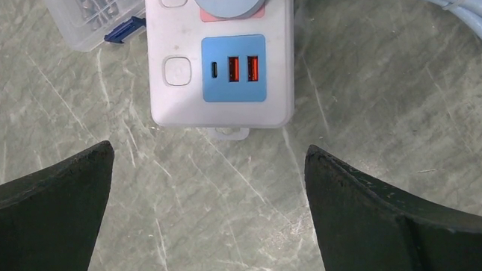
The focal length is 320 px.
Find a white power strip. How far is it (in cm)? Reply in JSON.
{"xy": [219, 60], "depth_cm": 16.8}
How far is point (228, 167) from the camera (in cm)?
25.5
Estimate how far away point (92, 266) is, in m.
0.30
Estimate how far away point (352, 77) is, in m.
0.22
